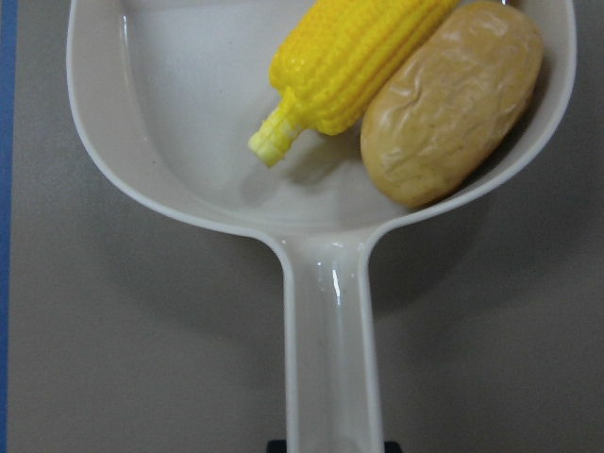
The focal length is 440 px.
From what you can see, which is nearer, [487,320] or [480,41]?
[480,41]

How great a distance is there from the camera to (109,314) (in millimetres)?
222

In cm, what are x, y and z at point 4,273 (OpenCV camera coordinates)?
(-15.7, 2.3, 23.1)

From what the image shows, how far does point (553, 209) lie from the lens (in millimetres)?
216

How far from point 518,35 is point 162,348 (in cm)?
21.3

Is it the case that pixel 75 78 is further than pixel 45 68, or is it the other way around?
pixel 45 68

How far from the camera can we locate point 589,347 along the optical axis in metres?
0.20

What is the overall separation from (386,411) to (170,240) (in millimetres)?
135

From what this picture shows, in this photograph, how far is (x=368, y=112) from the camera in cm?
19.7

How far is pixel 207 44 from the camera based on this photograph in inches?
9.68

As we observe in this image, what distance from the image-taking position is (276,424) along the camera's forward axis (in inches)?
8.11

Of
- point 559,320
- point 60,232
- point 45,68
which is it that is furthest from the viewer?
point 45,68

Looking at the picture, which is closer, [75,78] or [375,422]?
[375,422]

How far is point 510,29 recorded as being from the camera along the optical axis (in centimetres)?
17.9

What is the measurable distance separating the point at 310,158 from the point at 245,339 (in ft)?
0.32

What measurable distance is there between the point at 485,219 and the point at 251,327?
127 mm

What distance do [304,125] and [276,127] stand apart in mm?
13

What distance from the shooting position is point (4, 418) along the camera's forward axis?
21.6 centimetres

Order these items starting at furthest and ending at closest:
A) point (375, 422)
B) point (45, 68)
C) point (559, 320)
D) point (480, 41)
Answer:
point (45, 68), point (559, 320), point (480, 41), point (375, 422)

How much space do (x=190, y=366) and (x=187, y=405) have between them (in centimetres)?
1.8

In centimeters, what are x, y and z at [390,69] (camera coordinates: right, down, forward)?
(4.0, -7.3, 20.0)

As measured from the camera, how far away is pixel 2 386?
219 millimetres

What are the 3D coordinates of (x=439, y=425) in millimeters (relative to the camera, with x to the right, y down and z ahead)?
(63, 90, 201)
